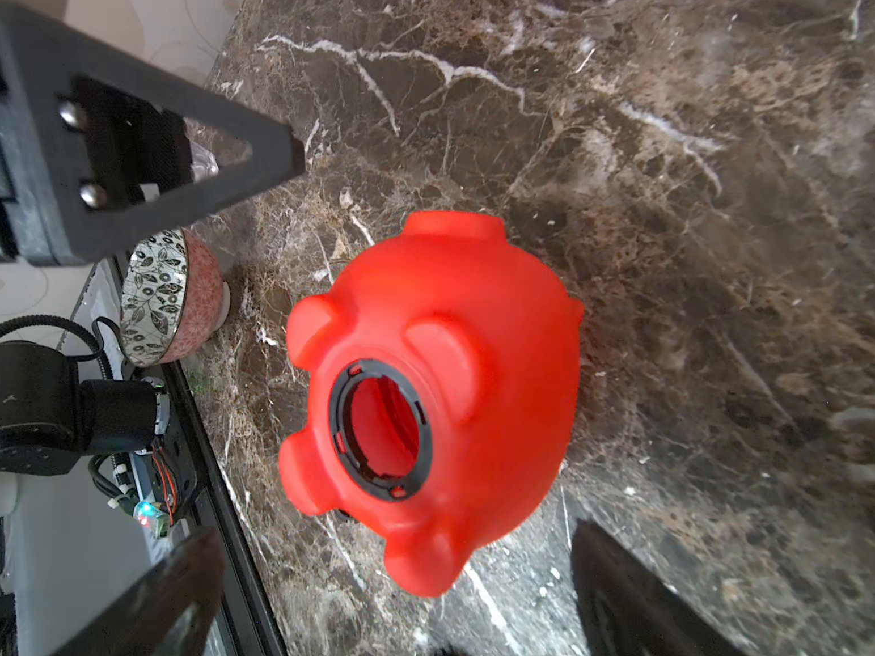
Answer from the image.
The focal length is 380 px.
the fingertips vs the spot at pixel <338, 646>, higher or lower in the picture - Higher.
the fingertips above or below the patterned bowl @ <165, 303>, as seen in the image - Below.
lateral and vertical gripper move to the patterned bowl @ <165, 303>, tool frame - Left: 224mm and down: 56mm.
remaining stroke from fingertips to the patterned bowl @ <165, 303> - 274mm.
